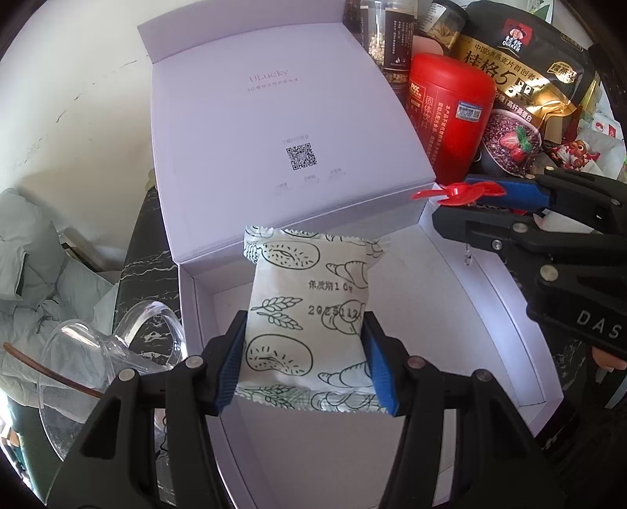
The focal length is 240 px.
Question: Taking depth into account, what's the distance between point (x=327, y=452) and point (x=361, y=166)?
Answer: The distance of point (x=327, y=452) from point (x=361, y=166) is about 21.3 centimeters.

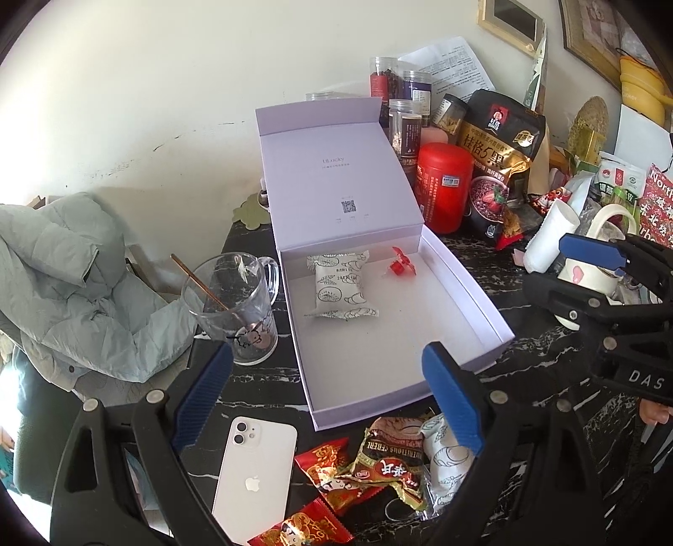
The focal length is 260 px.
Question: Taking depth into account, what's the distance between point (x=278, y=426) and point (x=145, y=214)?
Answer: The distance of point (x=278, y=426) from point (x=145, y=214) is about 69.4 centimeters.

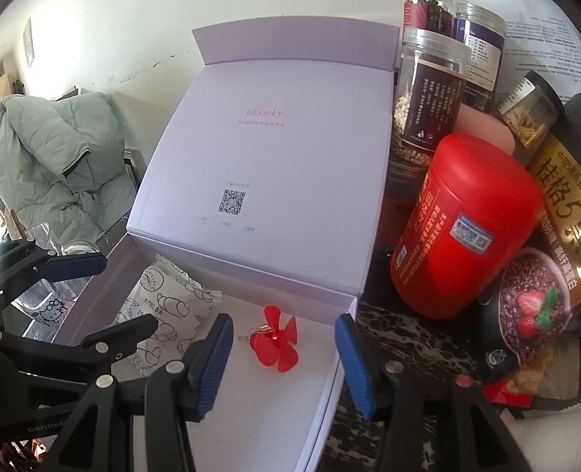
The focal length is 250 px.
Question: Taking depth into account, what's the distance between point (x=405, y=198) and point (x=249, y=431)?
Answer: The distance of point (x=405, y=198) from point (x=249, y=431) is about 23.3 centimeters.

